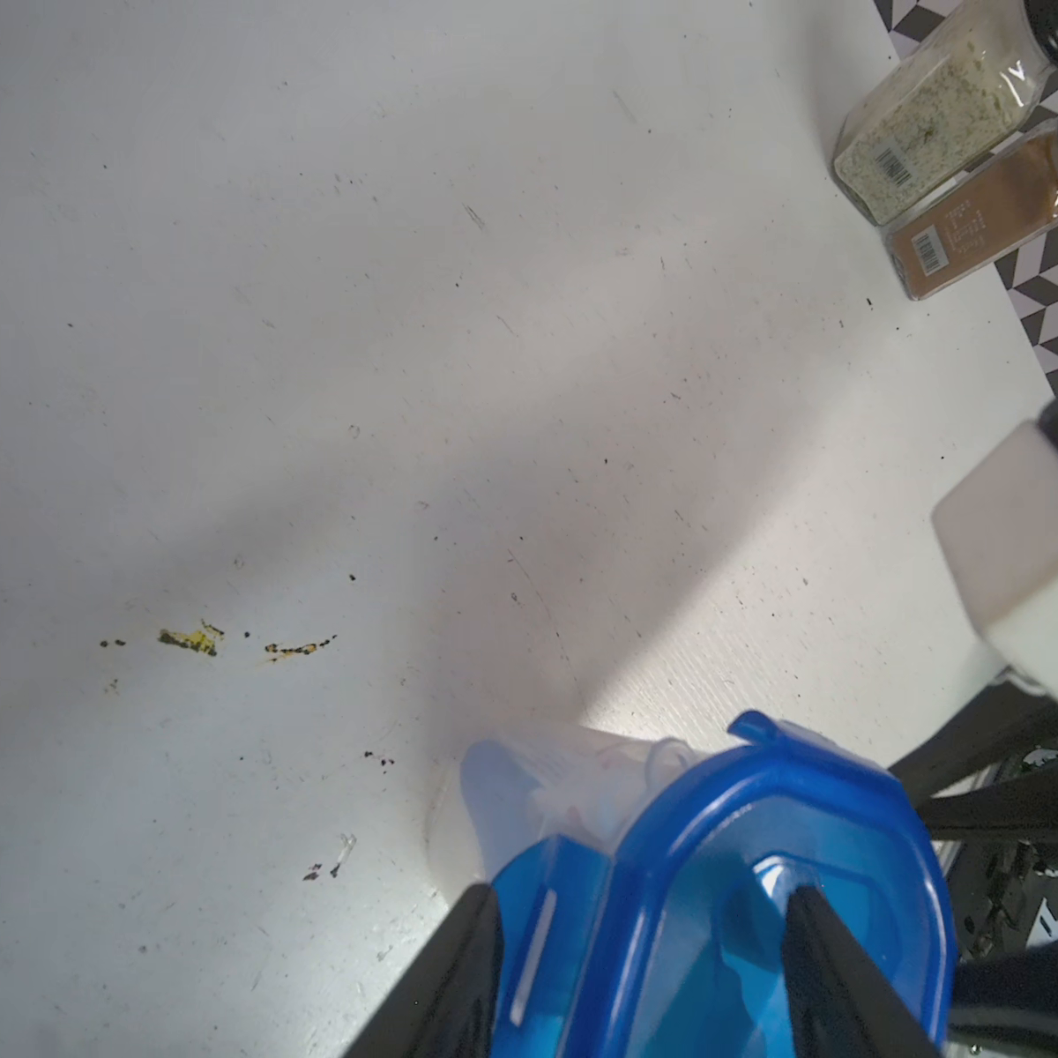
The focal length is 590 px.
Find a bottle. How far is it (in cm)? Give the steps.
Pixel: (956, 97)
Opposite edges: (921, 45), (1009, 134)
Size in the image = sqrt((1009 - 921)**2 + (134 - 45)**2) = 125 px
True size ~ 6.3 cm
Distance = focal length * true size / size in the image = 590 * 6.3 / 125 = 29.7 cm
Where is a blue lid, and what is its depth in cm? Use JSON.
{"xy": [644, 935], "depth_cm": 9.2}
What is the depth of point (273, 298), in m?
0.197
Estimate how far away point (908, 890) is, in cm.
11.7
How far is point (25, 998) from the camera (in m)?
0.156
